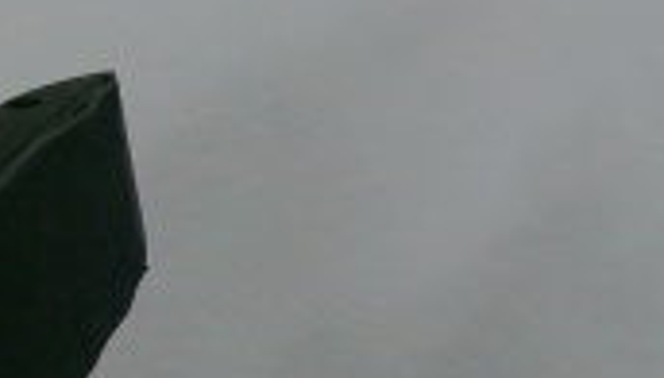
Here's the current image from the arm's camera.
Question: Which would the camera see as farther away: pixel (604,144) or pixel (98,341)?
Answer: pixel (604,144)

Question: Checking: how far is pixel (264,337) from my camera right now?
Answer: approximately 16.9 centimeters

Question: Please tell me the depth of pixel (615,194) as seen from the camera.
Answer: approximately 17.5 centimeters

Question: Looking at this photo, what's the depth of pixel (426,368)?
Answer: approximately 16.2 centimeters

